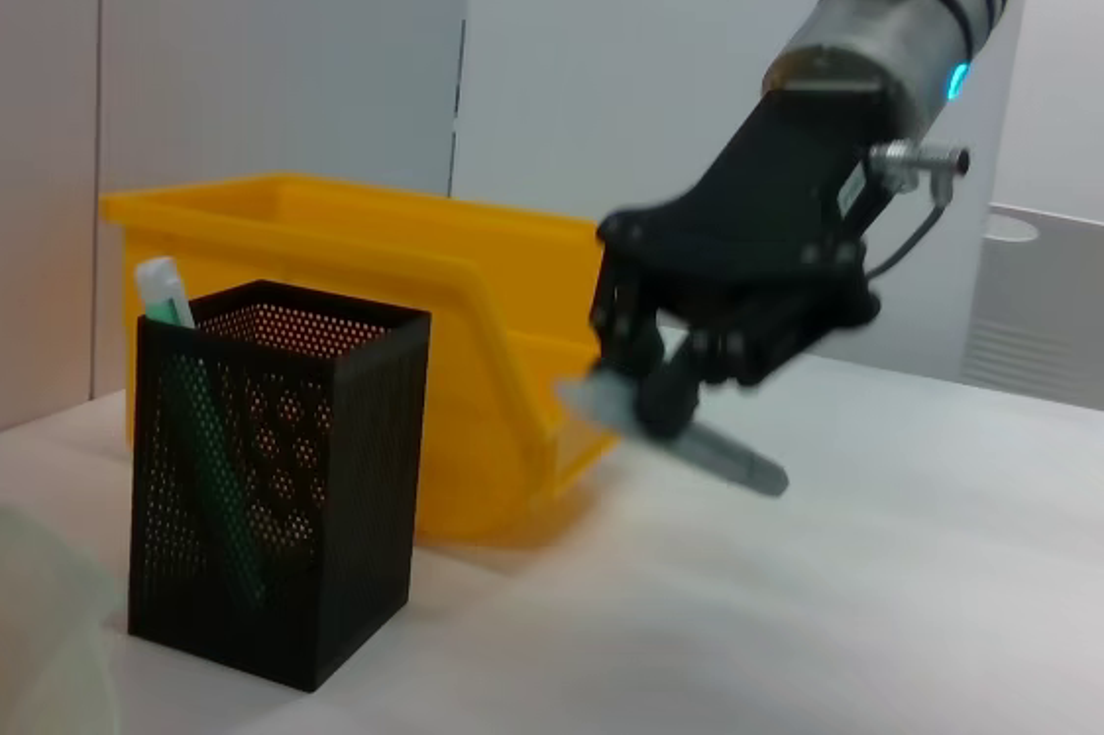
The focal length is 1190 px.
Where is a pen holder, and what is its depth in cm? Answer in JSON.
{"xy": [276, 409], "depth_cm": 36.6}
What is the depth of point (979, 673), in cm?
42.9
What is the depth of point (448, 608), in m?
0.44
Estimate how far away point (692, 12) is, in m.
0.89
